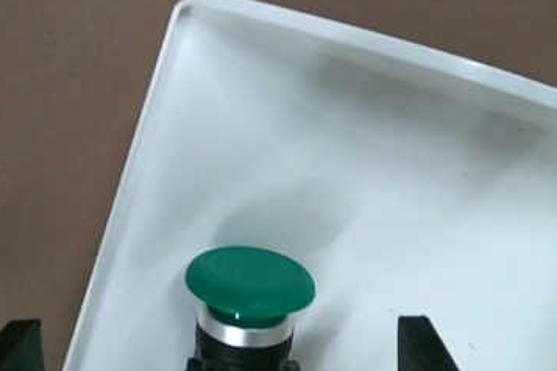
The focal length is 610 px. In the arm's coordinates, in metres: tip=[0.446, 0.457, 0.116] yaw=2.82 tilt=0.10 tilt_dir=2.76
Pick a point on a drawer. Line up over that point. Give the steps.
Drawer: at (273, 136)
Going straight down, the gripper lands at: (219, 324)
Gap right in the image ≈ 0.020 m
Gap up in the image ≈ 0.047 m
Image right, in the arm's axes = (cos(yaw), sin(yaw)) = (cos(2.82), sin(2.82)) = (-0.949, 0.316)
Image up, in the arm's axes = (-sin(yaw), cos(yaw)) = (-0.316, -0.949)
Move = gap right * image right + gap up * image up = 0.020 * (-0.949, 0.316) + 0.047 * (-0.316, -0.949) = (-0.034, -0.038) m
Goal = tip + move = (0.446, 0.457) + (-0.034, -0.038) = (0.412, 0.419) m
Length of the move = sqrt((-0.034)^2 + (-0.038)^2) = 0.051 m
Lined up already (within 0.02 m)? 0.051 >= 0.02, so no
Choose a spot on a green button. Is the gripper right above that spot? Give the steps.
Green button: at (244, 331)
Going straight down, the gripper lands at: (219, 324)
Gap right in the image ≈ 0.007 m
Gap up in the image ≈ -0.002 m
Image right, in the arm's axes = (cos(yaw), sin(yaw)) = (cos(2.82), sin(2.82)) = (-0.949, 0.316)
Image up, in the arm's axes = (-sin(yaw), cos(yaw)) = (-0.316, -0.949)
Move = gap right * image right + gap up * image up = 0.007 * (-0.949, 0.316) + (-0.002) * (-0.316, -0.949) = (-0.006, 0.004) m
Goal = tip + move = (0.446, 0.457) + (-0.006, 0.004) = (0.440, 0.461) m
Length of the move = sqrt((-0.006)^2 + 0.004^2) = 0.007 m
Lined up (within 0.02 m)? 0.007 < 0.02, so yes
